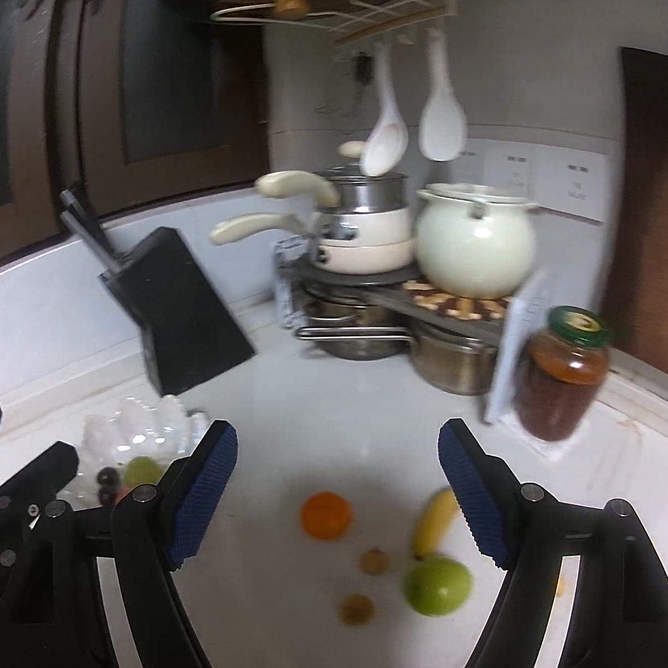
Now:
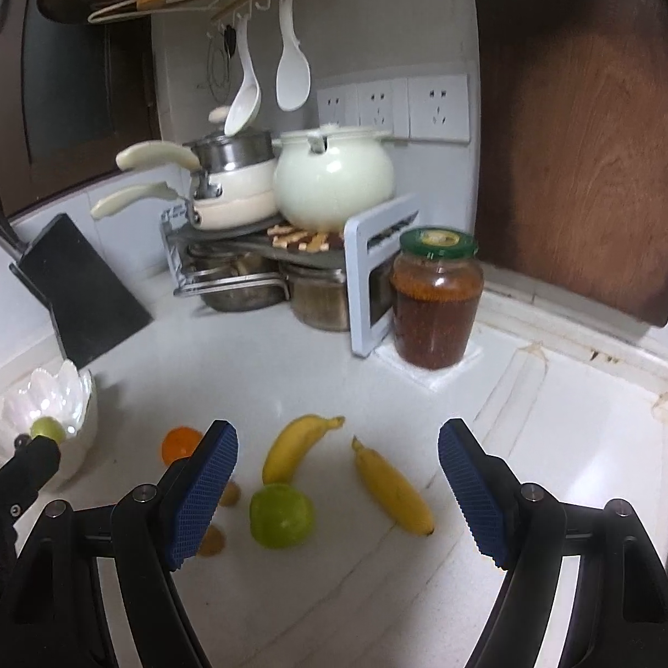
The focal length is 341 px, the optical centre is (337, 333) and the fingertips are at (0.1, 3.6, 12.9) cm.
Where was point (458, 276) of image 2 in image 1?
[593, 361]
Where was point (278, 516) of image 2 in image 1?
[436, 585]
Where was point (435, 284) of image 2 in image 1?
[573, 367]
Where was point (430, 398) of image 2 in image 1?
[549, 468]
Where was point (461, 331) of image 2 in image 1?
[582, 408]
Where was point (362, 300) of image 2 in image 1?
[506, 374]
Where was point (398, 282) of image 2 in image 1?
[541, 360]
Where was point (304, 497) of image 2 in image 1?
[466, 570]
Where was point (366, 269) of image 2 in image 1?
[516, 345]
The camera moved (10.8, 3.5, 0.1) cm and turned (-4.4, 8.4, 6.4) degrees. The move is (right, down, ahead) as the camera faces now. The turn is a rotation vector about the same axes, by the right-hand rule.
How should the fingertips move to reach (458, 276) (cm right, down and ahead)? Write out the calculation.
In image 1: (593, 361)
Lens distortion: too large to triangulate
Depth ≈ 31.8 cm
Right of the camera ≈ 12.0 cm
Down from the camera ≈ -5.6 cm
Offset = (right, down, depth) − fingertips = (12.0, -5.6, 31.8) − (0.1, 3.6, 12.9) = (11.9, -9.2, 18.9) cm
Between the fingers? no
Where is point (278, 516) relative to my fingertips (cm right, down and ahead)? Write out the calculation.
In image 1: (436, 585)
Lens distortion: too large to triangulate
Depth ≈ 20.6 cm
Right of the camera ≈ -4.0 cm
Down from the camera ≈ 12.5 cm
Offset = (right, down, depth) − fingertips = (-4.0, 12.5, 20.6) − (0.1, 3.6, 12.9) = (-4.1, 8.9, 7.7) cm
Between the fingers? no
